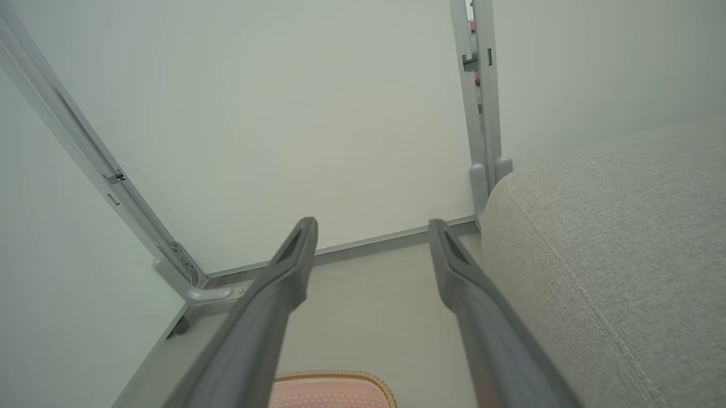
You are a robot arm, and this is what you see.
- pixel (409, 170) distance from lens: 71.4 centimeters
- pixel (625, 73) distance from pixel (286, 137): 77.0 centimeters
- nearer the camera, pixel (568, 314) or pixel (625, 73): pixel (568, 314)
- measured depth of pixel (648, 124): 61.6 centimeters
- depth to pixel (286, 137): 68.5 centimeters
